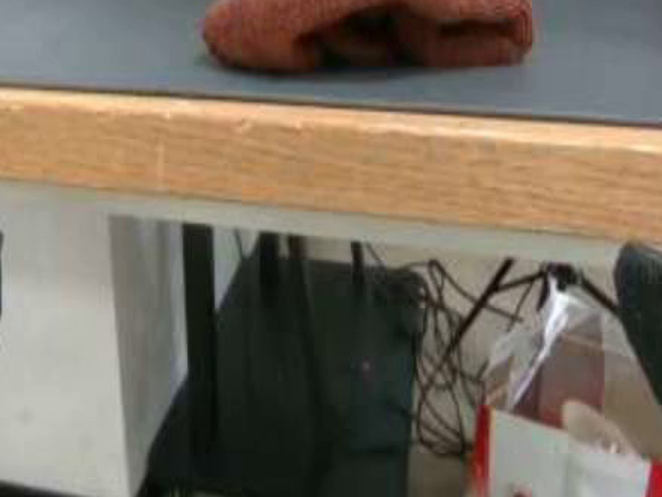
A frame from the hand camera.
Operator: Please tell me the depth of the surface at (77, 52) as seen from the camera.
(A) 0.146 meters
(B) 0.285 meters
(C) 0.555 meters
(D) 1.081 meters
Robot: (B) 0.285 meters
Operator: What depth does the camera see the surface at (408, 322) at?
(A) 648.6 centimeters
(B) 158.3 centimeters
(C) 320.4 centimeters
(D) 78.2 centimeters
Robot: (B) 158.3 centimeters
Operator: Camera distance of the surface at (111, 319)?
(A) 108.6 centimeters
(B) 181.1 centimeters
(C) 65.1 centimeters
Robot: (A) 108.6 centimeters
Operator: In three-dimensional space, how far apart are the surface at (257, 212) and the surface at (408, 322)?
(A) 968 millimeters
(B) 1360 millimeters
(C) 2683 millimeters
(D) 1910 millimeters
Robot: (B) 1360 millimeters
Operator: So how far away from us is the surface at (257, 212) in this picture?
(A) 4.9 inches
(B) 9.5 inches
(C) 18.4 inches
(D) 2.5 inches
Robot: (B) 9.5 inches
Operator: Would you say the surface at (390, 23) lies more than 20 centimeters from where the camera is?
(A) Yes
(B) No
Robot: (A) Yes
